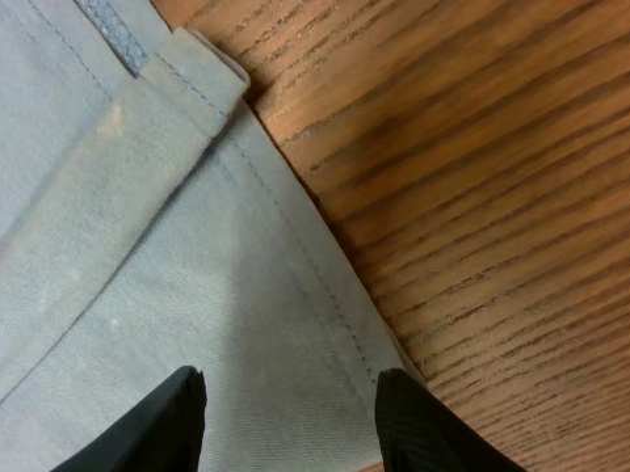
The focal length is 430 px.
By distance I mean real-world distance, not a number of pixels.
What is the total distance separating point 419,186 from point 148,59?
0.079 metres

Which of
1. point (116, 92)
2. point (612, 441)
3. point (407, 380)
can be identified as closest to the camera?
point (407, 380)

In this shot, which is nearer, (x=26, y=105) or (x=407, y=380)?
(x=407, y=380)

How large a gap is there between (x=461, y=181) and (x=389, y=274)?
3.2cm

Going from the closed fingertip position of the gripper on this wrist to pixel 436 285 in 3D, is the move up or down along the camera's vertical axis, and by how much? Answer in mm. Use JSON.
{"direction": "up", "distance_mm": 21}

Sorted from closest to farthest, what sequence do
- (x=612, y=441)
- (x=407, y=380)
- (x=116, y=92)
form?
(x=407, y=380) → (x=116, y=92) → (x=612, y=441)

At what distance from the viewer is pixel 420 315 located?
126 mm

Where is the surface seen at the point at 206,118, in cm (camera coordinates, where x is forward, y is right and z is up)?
(11.0, -2.9, 3.1)

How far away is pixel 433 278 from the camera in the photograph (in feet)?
0.401

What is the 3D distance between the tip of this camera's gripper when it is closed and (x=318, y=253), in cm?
4.1

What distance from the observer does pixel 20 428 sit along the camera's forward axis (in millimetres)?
153

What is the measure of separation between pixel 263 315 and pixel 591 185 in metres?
0.095

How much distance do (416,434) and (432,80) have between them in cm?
8.1

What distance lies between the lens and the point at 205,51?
0.106 metres

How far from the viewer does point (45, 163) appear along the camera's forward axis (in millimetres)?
120

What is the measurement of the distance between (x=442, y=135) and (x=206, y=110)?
2.41 inches

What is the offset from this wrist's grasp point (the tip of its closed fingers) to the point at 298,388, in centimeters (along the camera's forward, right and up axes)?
(4.2, 0.1, -1.5)

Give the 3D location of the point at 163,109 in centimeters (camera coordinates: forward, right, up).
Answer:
(11.2, -4.1, 3.4)

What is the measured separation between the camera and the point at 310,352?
0.133 meters

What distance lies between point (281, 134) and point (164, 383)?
0.068 metres

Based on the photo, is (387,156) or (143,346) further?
(143,346)

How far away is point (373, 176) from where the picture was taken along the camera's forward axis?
0.376 feet

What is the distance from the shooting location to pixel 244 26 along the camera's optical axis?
4.18 inches

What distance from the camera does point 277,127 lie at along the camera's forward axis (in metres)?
0.113

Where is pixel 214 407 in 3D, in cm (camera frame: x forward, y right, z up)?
(14.2, -3.4, -5.8)

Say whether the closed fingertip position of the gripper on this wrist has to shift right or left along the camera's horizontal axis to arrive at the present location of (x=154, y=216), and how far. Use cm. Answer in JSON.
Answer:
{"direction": "left", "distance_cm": 4.1}
